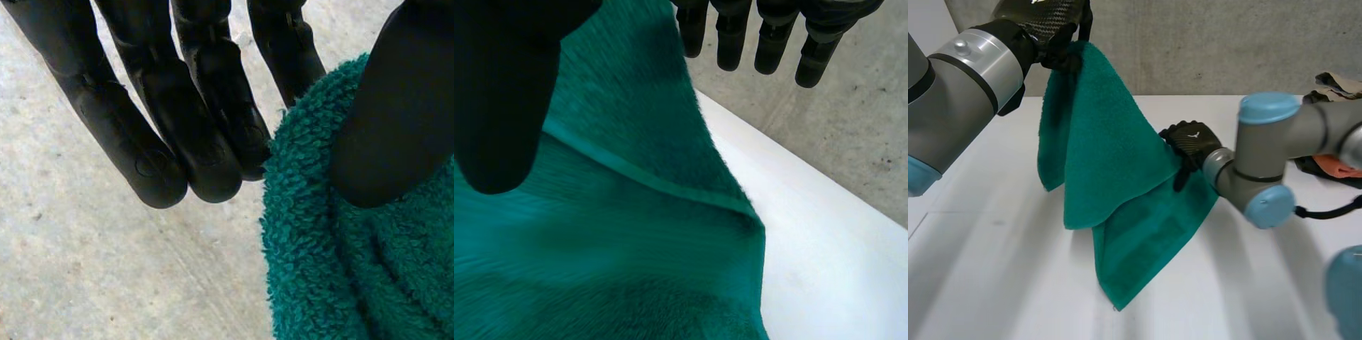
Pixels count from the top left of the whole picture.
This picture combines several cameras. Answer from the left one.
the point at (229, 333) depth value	62.7 centimetres
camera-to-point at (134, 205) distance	63.5 centimetres
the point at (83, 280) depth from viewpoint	58.8 centimetres
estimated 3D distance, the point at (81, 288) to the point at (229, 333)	22.6 centimetres
